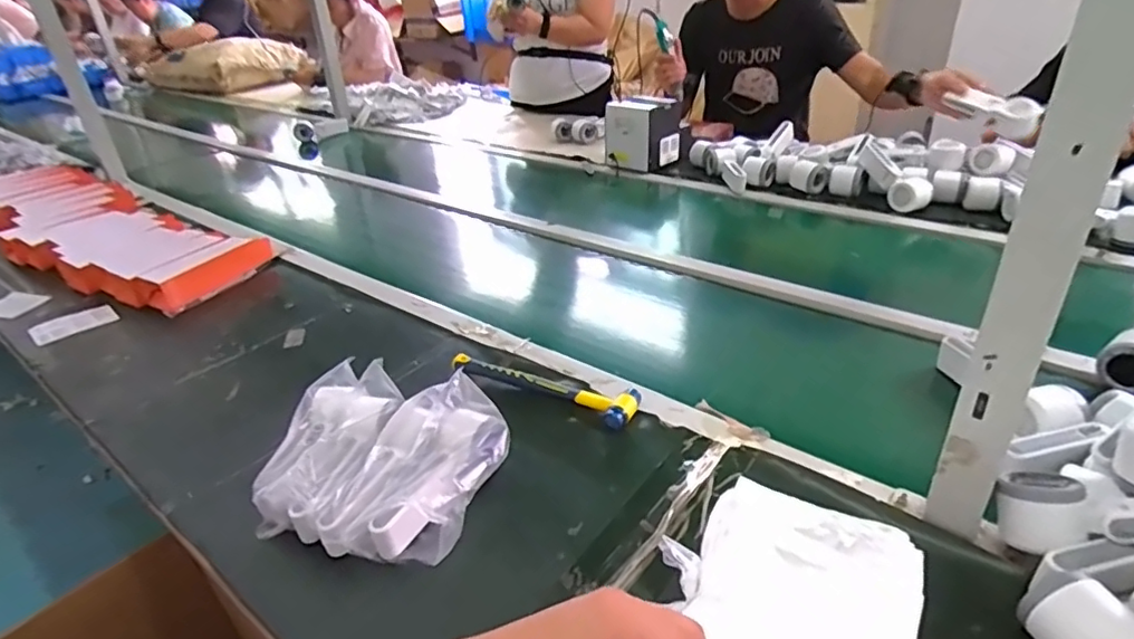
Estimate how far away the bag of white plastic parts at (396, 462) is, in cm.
62.6
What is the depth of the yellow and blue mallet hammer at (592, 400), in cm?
75.6
